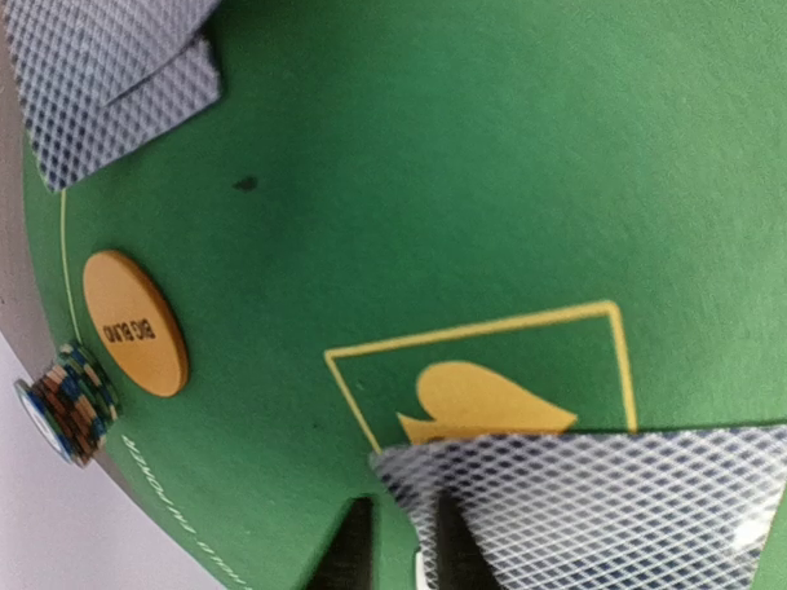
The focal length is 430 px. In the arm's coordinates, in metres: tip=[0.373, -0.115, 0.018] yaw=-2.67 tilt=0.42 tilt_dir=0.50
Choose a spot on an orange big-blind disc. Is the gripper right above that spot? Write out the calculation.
Orange big-blind disc: pixel (133, 318)
Going straight down, the gripper lands at: (409, 503)
Offset right in the picture ≈ -0.083 m
Offset up in the picture ≈ 0.036 m
Picture right, in the arm's axes = (cos(yaw), sin(yaw)) = (cos(-2.67), sin(-2.67)) = (-0.891, -0.454)
Picture up, in the arm's axes = (-sin(yaw), cos(yaw)) = (0.454, -0.891)
Move = offset right * picture right + offset up * picture up = -0.083 * (-0.891, -0.454) + 0.036 * (0.454, -0.891) = (0.090, 0.006) m
Target = tip + move = (0.373, -0.115) + (0.090, 0.006) = (0.463, -0.109) m
Distance to move = sqrt(0.090^2 + 0.006^2) = 0.090 m
Lined up (within 0.02 m)? 0.090 >= 0.02, so no
